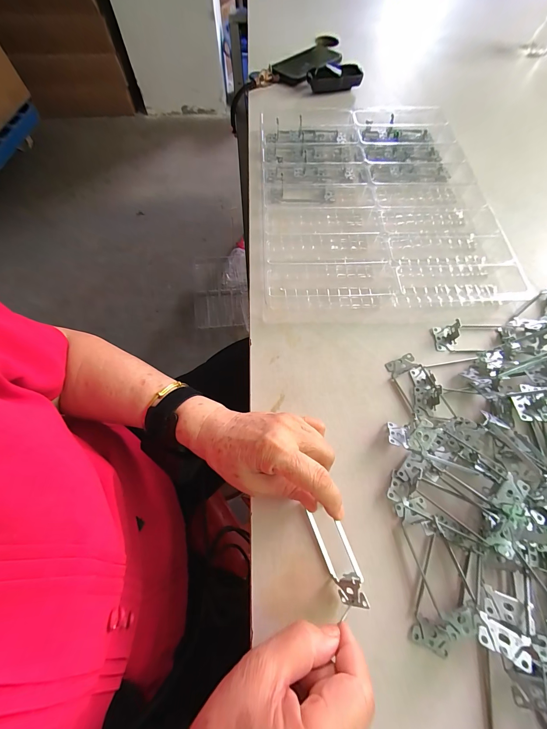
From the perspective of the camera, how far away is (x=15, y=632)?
0.148 meters

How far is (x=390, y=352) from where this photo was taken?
349mm

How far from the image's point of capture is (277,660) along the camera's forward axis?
0.182 metres

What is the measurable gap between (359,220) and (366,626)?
19.31 inches

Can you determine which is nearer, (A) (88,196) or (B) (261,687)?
(B) (261,687)

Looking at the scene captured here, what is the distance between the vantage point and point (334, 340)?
0.357 metres

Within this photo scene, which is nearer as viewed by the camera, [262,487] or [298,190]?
[262,487]

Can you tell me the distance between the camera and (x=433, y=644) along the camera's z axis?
237 millimetres

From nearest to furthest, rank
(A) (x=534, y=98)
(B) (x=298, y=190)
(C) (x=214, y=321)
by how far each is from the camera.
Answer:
(B) (x=298, y=190), (A) (x=534, y=98), (C) (x=214, y=321)

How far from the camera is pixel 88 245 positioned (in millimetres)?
1427

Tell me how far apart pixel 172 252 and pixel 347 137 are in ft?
3.379

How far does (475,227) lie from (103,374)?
1.802ft

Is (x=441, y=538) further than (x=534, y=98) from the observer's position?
No

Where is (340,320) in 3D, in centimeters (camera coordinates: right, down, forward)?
(8.8, -5.8, 36.5)

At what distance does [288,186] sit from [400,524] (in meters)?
0.484

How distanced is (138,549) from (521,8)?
1506 millimetres

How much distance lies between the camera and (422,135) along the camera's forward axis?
50.4cm

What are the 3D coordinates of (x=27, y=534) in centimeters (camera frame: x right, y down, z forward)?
(-14.8, 10.2, 16.6)

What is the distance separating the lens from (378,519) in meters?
0.277

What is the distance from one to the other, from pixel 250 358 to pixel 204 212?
1446 mm

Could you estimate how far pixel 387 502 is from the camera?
281mm

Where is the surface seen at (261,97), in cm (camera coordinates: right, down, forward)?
(-2.6, -55.8, 57.8)

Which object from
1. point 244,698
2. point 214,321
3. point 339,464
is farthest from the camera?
point 214,321
